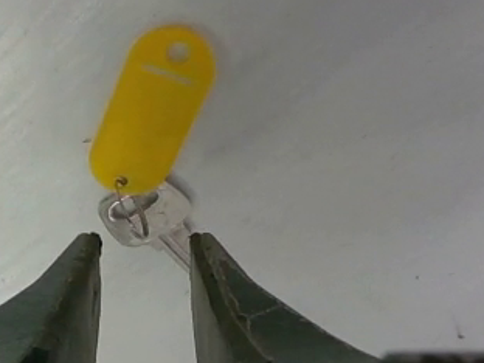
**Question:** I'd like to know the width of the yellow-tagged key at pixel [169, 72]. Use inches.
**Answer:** About 0.8 inches across.

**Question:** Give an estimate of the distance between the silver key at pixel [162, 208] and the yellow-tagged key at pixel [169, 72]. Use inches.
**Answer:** Roughly 1.7 inches.

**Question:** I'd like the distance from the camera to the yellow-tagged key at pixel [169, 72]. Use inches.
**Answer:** Around 5.8 inches.

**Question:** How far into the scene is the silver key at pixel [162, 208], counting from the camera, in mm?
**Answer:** About 175 millimetres.

